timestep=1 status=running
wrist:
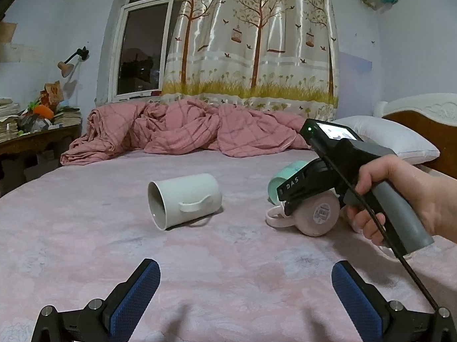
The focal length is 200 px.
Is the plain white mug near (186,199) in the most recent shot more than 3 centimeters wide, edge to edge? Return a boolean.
true
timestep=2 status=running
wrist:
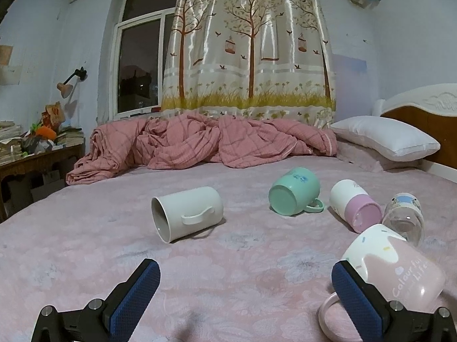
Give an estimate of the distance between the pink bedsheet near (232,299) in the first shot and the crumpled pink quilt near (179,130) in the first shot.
about 90.3 centimeters
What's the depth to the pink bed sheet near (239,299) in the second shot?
about 19.7 centimeters
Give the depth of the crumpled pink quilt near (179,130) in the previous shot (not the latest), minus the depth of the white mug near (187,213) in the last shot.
60.0 centimeters
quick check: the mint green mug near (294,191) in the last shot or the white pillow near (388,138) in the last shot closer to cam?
the mint green mug
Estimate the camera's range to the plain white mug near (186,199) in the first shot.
about 29.8 centimeters
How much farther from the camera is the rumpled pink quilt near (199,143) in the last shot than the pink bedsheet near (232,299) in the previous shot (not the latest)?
78.6 centimeters
